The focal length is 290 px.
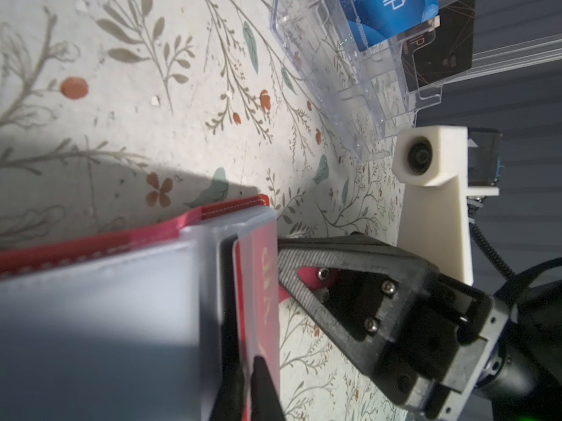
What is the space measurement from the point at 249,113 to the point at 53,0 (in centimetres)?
9.2

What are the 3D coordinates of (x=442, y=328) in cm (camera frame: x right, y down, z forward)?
(7.6, 5.3, 15.1)

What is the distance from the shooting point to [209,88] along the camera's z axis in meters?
0.12

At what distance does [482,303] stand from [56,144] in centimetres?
18.0

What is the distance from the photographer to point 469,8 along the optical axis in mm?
237

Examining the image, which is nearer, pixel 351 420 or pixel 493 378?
pixel 493 378

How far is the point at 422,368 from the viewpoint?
0.15 metres

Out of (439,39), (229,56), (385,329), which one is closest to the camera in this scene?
(229,56)

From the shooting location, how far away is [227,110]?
0.13m

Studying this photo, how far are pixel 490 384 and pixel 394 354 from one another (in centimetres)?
8.6

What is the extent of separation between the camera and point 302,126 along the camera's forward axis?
0.675 feet

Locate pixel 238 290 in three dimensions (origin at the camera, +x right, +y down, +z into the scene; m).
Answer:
(-0.015, 0.024, 0.095)

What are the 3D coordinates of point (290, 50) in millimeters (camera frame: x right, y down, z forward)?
(5, -96, 189)

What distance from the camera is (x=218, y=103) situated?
0.423 feet

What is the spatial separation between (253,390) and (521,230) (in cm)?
78.6

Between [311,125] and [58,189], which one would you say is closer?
[58,189]

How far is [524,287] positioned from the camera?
196mm

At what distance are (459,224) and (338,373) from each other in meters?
0.17

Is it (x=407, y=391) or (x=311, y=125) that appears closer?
(x=407, y=391)

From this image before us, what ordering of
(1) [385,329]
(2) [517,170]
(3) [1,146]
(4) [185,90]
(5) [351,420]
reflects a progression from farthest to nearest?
(2) [517,170], (5) [351,420], (1) [385,329], (4) [185,90], (3) [1,146]

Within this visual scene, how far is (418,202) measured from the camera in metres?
0.19

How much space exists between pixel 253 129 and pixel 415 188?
4.18 inches

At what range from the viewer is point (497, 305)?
0.15 m
